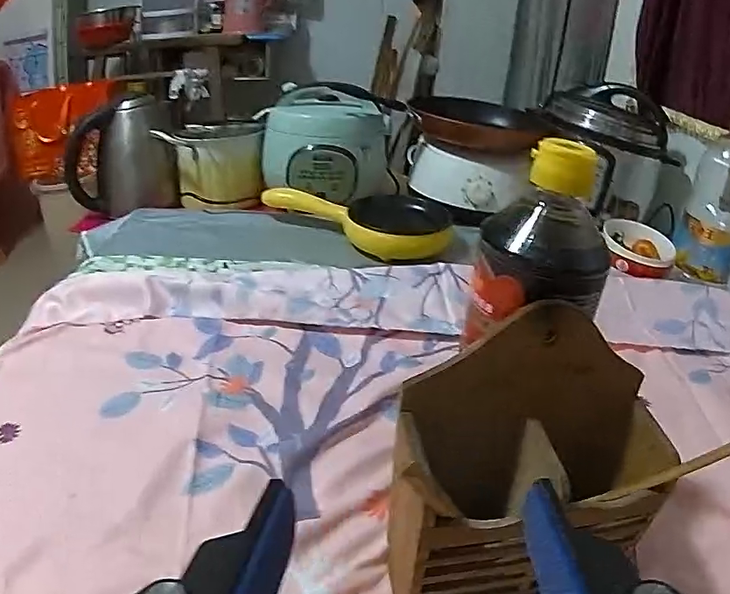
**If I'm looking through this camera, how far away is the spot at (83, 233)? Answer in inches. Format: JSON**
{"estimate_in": 33.8}

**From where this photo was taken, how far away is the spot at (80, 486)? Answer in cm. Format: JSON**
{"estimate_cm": 35.7}

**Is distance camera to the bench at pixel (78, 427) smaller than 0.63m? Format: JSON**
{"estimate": true}

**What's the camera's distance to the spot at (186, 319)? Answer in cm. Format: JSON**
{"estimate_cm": 56.1}

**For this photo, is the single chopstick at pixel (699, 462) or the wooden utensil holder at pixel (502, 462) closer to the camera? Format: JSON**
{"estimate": "single chopstick"}

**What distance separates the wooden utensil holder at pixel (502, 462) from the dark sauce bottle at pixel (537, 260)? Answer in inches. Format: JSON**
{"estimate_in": 4.5}

